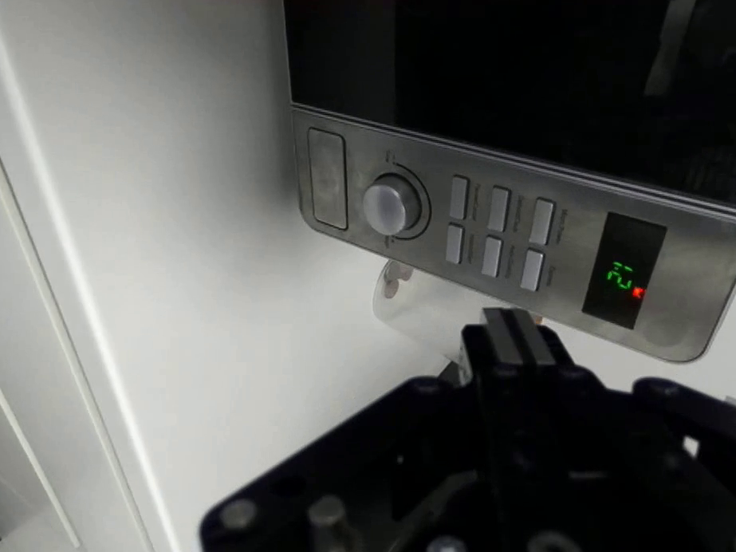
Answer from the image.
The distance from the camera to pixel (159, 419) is 13 in.
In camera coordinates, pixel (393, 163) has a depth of 11 in.
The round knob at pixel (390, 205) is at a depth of 11 in.
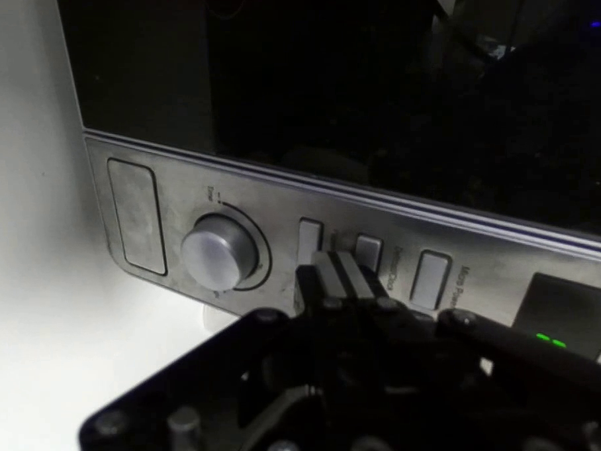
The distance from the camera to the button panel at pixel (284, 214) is 7 in.
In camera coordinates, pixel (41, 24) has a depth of 7 in.
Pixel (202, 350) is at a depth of 4 in.
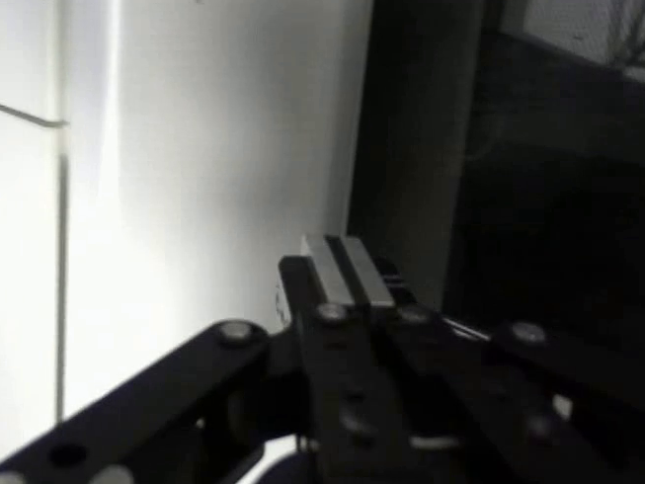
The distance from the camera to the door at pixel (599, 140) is 11 in.
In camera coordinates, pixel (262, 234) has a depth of 13 in.
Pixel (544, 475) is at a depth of 4 in.
